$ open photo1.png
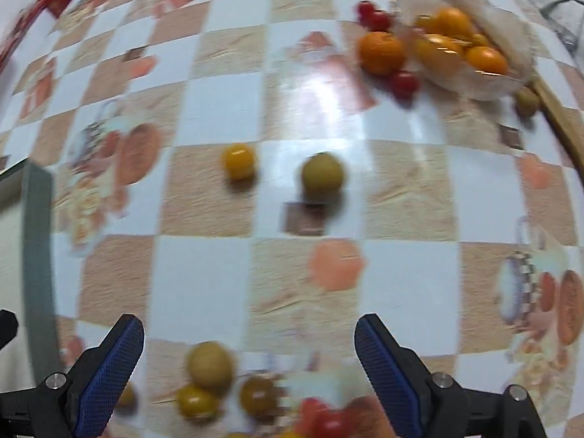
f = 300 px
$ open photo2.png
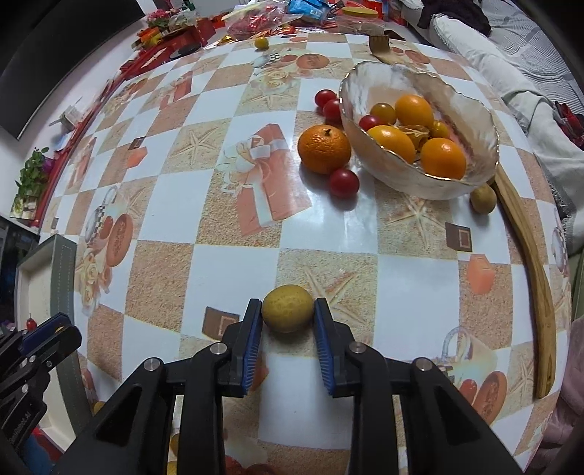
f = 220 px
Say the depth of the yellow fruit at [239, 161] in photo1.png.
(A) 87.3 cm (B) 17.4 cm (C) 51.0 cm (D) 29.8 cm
(B) 17.4 cm

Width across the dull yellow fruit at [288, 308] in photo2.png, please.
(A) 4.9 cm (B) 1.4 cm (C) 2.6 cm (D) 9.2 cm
(C) 2.6 cm

